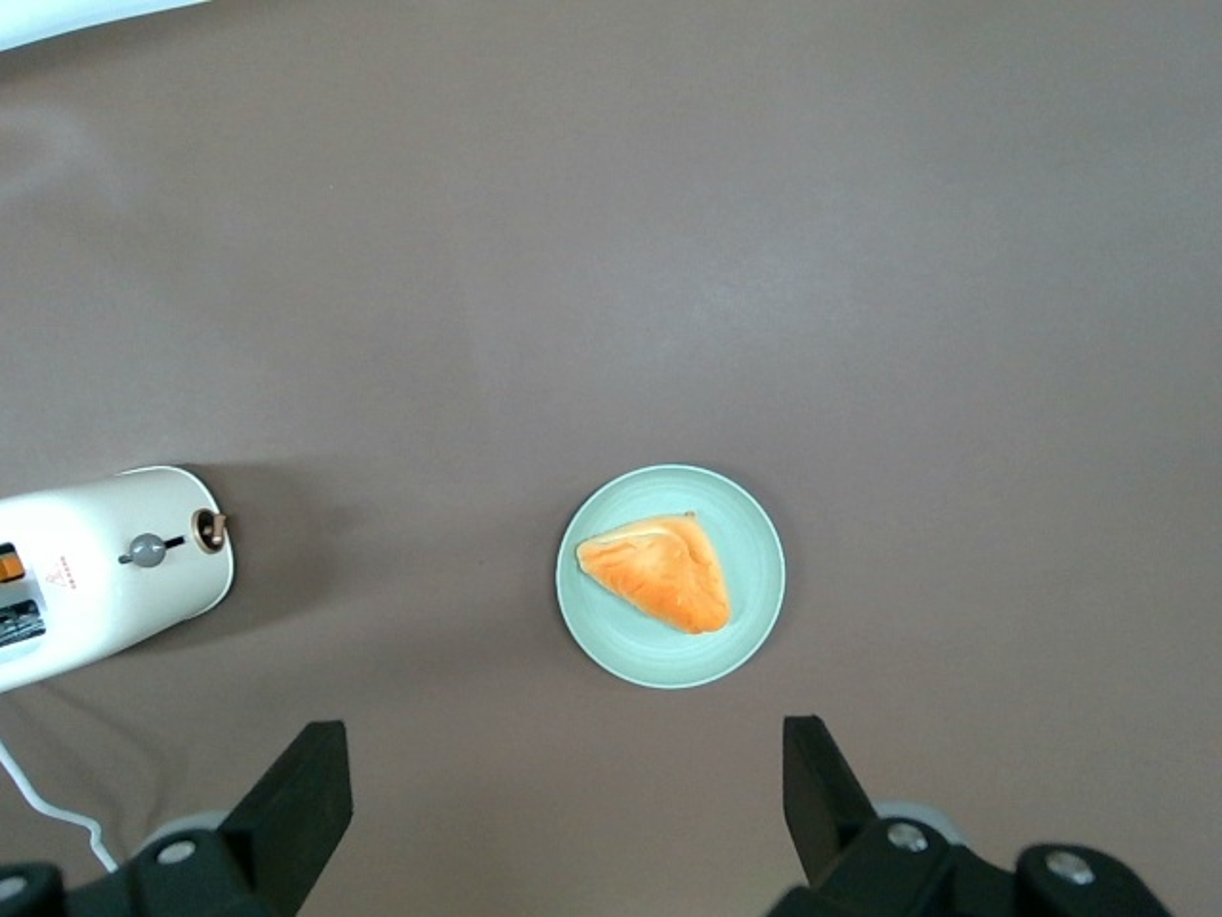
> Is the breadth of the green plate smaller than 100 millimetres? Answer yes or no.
No.
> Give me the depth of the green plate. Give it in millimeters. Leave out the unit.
656
